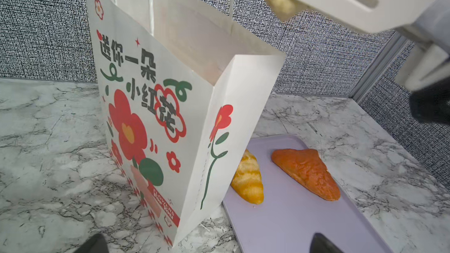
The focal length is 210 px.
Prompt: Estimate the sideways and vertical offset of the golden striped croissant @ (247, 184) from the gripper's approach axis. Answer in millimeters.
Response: right by 78mm / down by 166mm

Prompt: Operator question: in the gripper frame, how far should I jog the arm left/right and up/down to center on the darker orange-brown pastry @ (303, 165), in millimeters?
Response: right by 201mm / down by 166mm

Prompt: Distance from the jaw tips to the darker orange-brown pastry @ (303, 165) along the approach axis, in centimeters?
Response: 28.1cm

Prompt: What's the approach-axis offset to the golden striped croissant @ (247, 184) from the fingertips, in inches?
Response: 8.9in

